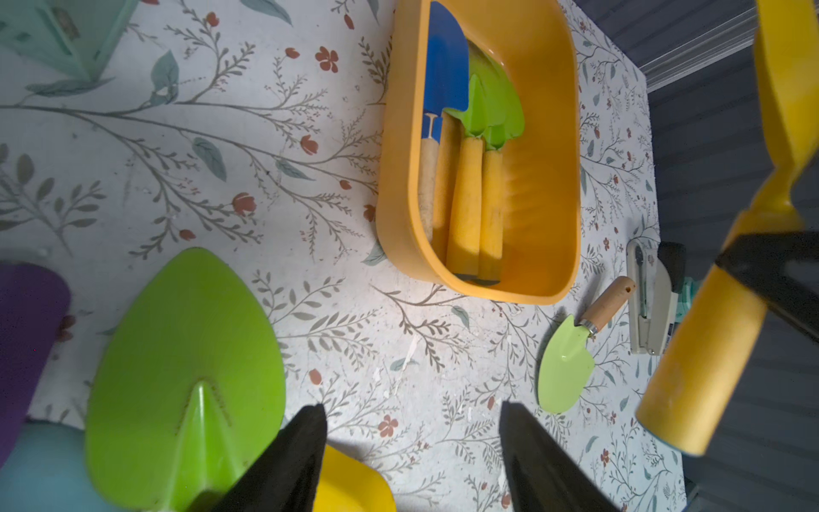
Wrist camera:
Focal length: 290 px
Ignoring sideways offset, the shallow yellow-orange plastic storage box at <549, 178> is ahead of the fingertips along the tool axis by 195 millimetres.
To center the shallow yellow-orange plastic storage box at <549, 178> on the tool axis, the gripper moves 126 millimetres right and 30 millimetres up.
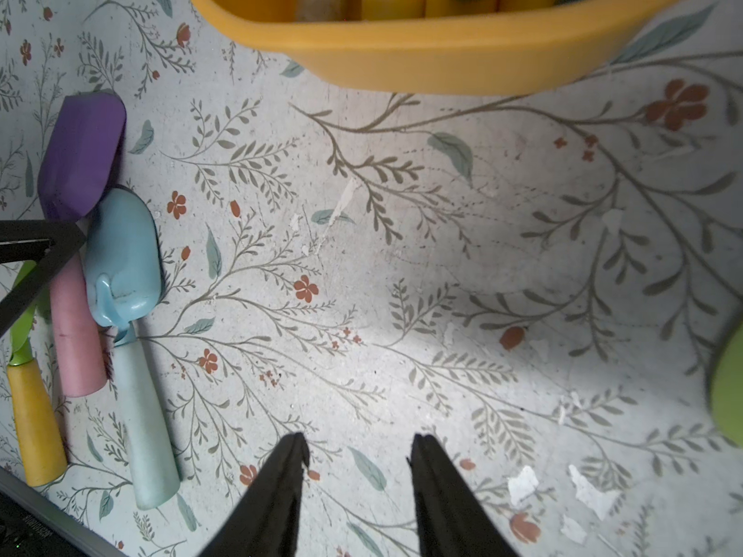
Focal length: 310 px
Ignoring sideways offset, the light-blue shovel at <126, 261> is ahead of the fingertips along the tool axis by 124 millimetres.
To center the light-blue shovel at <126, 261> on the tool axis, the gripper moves 156 millimetres left and 2 millimetres up.
